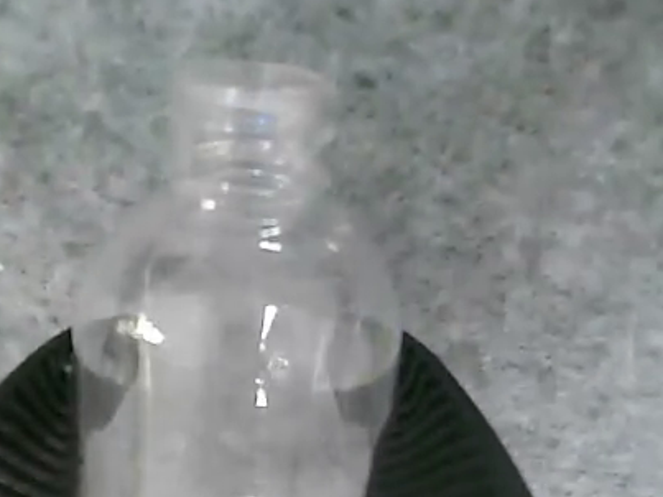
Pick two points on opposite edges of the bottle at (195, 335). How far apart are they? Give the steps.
Real span ≈ 5.2 cm
Edge pixels: (74, 335), (398, 335)
Span in pixels = 398 - 74 = 324 px
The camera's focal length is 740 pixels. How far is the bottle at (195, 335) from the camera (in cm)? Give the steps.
Distance from the camera = focal length · real span / span in pixels = 740 · 5.2 / 324 = 11.9 cm
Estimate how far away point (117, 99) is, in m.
0.112
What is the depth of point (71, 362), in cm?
11.3
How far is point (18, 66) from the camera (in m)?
0.110
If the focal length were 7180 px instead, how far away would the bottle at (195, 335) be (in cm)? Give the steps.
Distance from the camera = focal length · real span / span in pixels = 7180 · 5.2 / 324 = 115.2 cm
